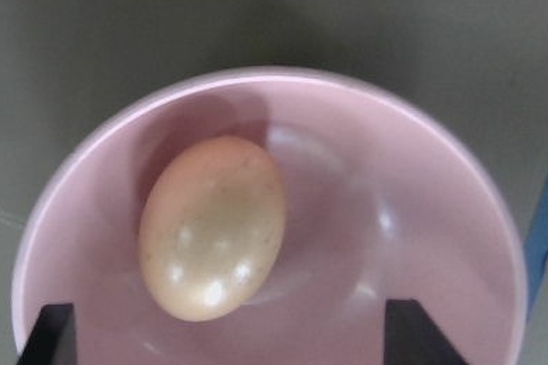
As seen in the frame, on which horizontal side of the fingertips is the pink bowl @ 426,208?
right
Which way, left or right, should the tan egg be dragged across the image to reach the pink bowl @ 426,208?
right
